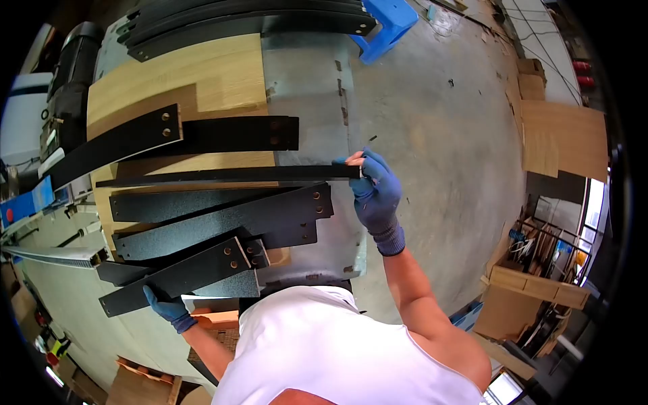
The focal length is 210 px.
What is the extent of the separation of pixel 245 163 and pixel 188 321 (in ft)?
1.332

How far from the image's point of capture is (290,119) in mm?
424

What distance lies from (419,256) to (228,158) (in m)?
1.818

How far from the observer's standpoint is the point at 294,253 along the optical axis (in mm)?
533

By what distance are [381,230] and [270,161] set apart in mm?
281

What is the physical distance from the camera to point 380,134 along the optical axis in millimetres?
1334

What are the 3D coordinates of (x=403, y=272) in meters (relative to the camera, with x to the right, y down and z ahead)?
(0.171, 0.137, 0.333)

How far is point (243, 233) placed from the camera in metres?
0.431

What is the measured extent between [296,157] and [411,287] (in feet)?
1.228

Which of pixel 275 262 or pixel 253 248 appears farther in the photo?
pixel 275 262

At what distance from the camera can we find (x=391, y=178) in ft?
0.912

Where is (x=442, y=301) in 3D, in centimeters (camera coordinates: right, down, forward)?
(169.2, 132.6, 199.9)

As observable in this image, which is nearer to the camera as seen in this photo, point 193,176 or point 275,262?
point 193,176

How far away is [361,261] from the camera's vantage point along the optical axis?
570 mm

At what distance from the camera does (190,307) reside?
1.308 metres

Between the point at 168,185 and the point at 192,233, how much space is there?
134mm

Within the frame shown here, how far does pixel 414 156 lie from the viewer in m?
1.422

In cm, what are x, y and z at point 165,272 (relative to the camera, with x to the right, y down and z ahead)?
(-34.2, 17.8, 38.0)

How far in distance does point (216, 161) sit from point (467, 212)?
238.2 cm

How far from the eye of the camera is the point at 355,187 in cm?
28.7
